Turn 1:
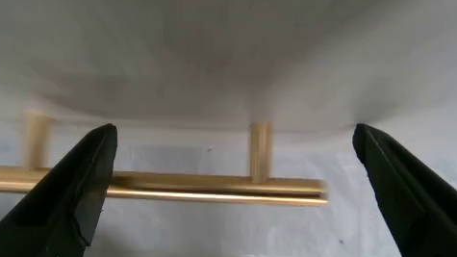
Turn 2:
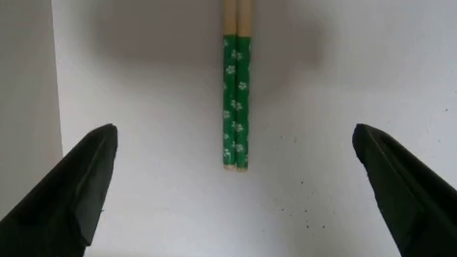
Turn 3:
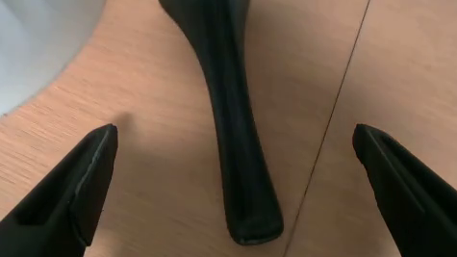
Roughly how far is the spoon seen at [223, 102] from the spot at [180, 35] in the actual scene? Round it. Measured point to point, the spoon seen at [223, 102] and the spot at [180, 35] are 5 centimeters apart.
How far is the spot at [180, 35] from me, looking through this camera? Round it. The distance between the lens and the spot at [180, 35] is 17 centimeters.
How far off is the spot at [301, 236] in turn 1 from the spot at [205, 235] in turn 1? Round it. The 3D distance between the spot at [205, 235] in turn 1 and the spot at [301, 236] in turn 1 comes to 17 centimeters.
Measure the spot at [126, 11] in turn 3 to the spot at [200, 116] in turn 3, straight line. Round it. The spot at [126, 11] in turn 3 and the spot at [200, 116] in turn 3 sit about 7 centimeters from each other.
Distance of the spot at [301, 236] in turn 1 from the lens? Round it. By my estimate, the spot at [301, 236] in turn 1 is 57 centimeters from the camera.
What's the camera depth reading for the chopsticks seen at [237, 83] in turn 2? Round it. Seen from the camera, the chopsticks seen at [237, 83] in turn 2 lies at a depth of 18 centimeters.
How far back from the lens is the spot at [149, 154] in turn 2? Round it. Looking through the camera, the spot at [149, 154] in turn 2 is about 20 centimeters away.
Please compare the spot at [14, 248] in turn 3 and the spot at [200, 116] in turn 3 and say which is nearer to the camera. Of the spot at [200, 116] in turn 3 and the spot at [14, 248] in turn 3, the one nearer the lens is the spot at [14, 248] in turn 3.
